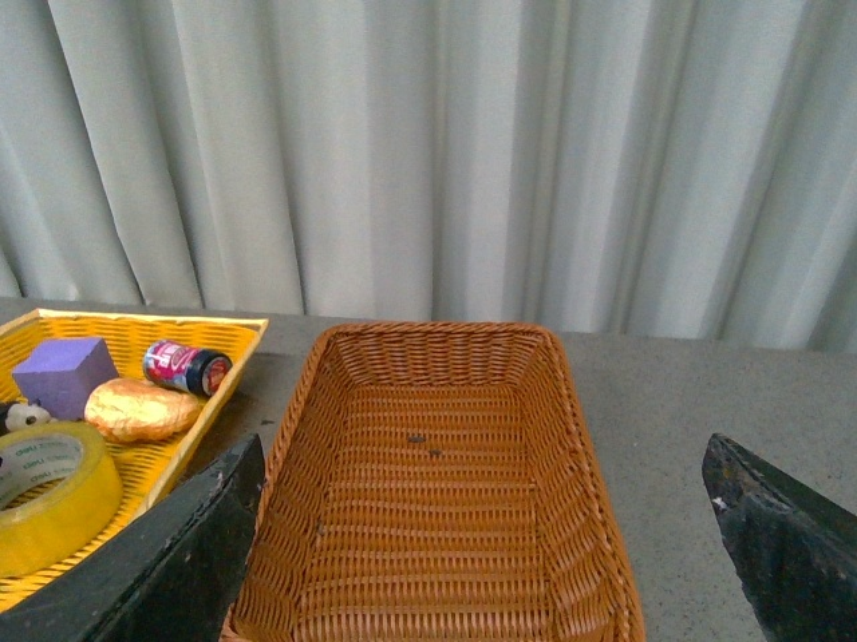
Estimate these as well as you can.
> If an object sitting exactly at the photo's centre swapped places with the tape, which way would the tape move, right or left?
right
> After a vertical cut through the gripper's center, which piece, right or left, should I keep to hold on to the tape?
left
